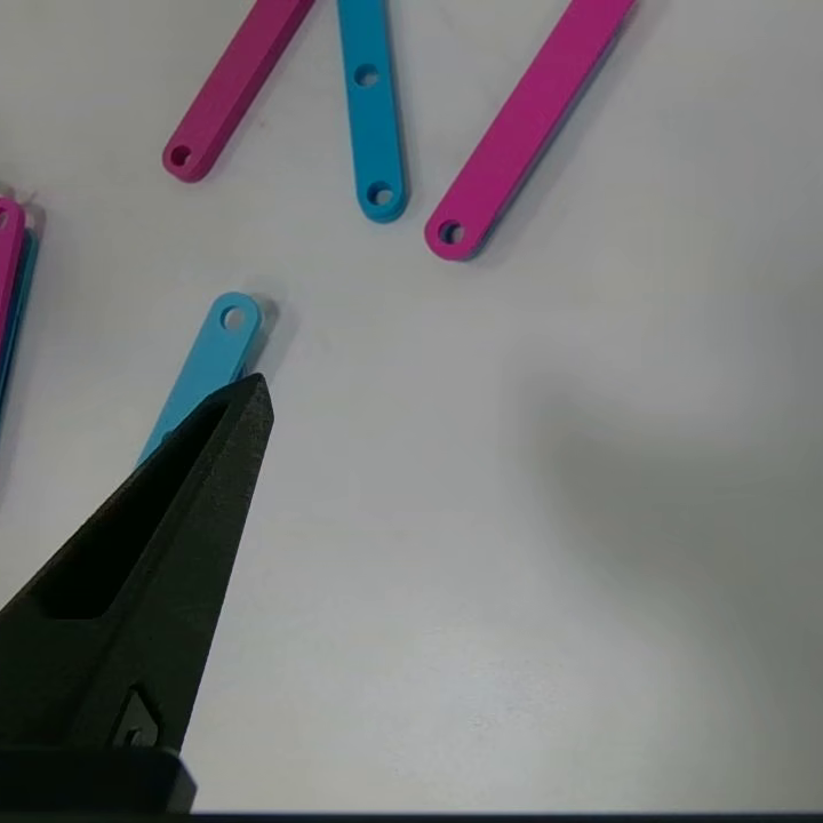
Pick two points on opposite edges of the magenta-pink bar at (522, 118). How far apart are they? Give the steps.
Physical size ≈ 2.1 cm
Edges: (503, 106), (551, 138)
Size in the image = √((551 − 503)² + (138 − 106)²) = 58 px
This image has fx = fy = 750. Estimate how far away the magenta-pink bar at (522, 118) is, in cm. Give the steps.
Distance from the camera = focal length × physical size / size in the image = 750 × 2.1 / 58 = 27.2 cm
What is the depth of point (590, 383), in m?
0.258
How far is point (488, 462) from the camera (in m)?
0.259
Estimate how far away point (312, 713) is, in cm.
25.4
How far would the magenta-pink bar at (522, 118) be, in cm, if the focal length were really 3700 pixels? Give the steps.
Distance from the camera = focal length × physical size / size in the image = 3700 × 2.1 / 58 = 134.0 cm
